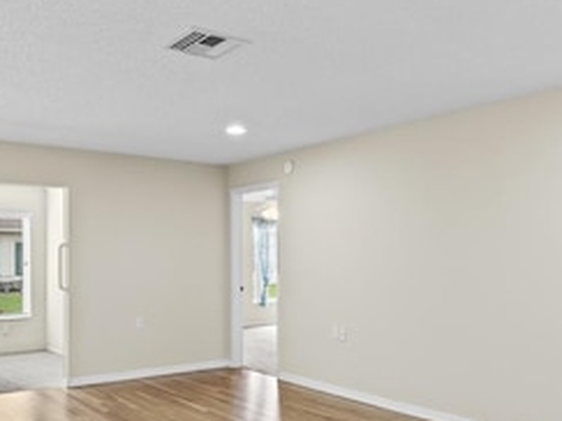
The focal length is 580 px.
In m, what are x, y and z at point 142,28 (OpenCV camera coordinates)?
(-0.68, -0.87, 2.99)

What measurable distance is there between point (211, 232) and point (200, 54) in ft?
12.8

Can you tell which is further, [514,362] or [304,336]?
[304,336]

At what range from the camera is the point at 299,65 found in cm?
355

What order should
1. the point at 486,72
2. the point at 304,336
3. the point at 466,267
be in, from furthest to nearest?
the point at 304,336 > the point at 466,267 > the point at 486,72

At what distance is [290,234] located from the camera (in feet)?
20.3

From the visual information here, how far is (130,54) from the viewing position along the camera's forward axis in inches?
132

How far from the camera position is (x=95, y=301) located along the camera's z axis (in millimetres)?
6127

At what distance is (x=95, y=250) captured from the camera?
6.19 metres

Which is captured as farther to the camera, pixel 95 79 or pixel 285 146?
pixel 285 146

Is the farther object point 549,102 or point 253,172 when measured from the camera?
point 253,172

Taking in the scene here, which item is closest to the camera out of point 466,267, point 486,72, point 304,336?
point 486,72

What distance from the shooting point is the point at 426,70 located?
12.0 feet

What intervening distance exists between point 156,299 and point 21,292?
129 inches

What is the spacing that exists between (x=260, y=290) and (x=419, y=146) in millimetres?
7088

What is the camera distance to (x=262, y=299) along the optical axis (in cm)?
1150

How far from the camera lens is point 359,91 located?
4.09m

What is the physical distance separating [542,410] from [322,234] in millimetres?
2657

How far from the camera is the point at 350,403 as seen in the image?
5.16m

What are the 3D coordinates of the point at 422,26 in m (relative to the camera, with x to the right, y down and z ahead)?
(0.70, -0.88, 2.97)

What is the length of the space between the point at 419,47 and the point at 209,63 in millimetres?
1194

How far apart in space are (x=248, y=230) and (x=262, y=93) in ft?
22.6

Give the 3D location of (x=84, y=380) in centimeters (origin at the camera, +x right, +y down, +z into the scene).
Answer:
(-206, 181, 590)
